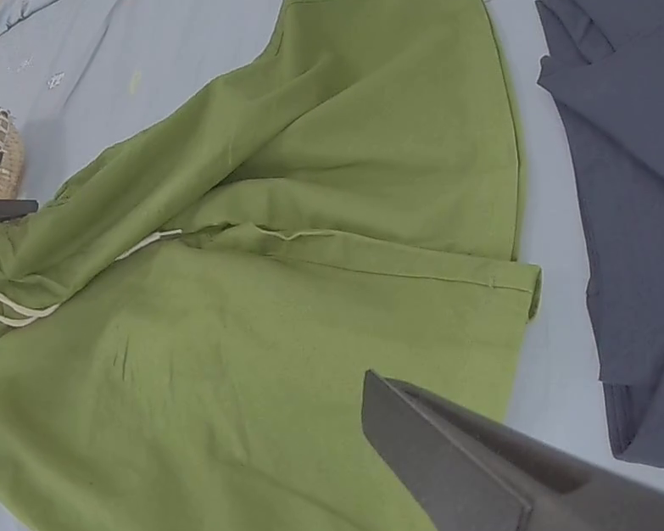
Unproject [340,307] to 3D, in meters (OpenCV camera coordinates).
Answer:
(0.005, 0.022, 0.241)

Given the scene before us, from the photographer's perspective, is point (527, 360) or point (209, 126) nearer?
point (527, 360)

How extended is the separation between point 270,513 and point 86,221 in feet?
0.818

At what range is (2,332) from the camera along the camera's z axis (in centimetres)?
35.5

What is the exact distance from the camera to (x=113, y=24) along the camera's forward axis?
545mm

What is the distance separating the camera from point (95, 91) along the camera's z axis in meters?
0.489

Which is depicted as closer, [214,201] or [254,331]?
[254,331]

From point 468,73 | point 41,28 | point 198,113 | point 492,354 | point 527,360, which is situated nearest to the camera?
point 492,354

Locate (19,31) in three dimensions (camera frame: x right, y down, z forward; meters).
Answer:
(-0.730, -0.570, 0.778)

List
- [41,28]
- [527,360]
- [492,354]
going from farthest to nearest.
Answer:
[41,28] → [527,360] → [492,354]

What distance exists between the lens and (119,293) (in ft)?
1.040

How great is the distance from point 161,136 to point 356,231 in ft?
0.559

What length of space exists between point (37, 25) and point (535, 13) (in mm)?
972

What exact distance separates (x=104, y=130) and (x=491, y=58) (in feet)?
1.325

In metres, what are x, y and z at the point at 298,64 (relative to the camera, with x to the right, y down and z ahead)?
(-0.018, -0.152, 0.322)

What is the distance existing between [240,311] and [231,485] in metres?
0.104

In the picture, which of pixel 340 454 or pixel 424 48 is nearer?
pixel 340 454

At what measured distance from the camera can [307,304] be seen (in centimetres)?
24.5

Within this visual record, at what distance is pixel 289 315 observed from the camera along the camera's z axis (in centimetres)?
24.7

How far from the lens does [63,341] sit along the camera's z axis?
1.072 feet

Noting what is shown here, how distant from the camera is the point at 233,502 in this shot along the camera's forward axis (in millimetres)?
246

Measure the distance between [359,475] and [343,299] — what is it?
3.60 inches

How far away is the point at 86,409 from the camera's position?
0.962 feet
